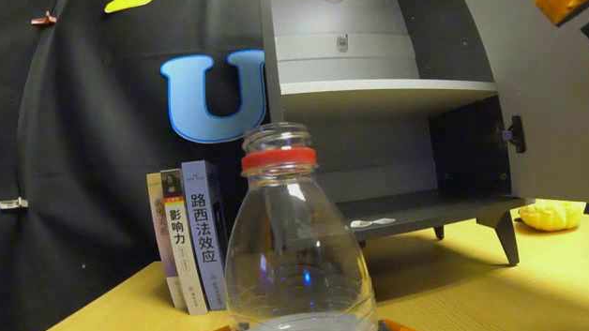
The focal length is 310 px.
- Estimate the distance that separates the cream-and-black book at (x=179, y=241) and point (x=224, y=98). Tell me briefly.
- roughly 51.9 cm
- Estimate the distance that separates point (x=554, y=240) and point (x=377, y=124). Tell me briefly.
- roughly 48.0 cm
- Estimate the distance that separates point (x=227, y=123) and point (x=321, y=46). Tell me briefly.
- roughly 33.1 cm
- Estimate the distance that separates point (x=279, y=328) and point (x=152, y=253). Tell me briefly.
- roughly 78.0 cm
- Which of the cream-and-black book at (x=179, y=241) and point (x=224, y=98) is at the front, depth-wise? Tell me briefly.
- I'd say the cream-and-black book at (x=179, y=241).
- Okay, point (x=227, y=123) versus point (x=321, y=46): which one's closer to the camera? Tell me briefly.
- Point (x=321, y=46) is closest.
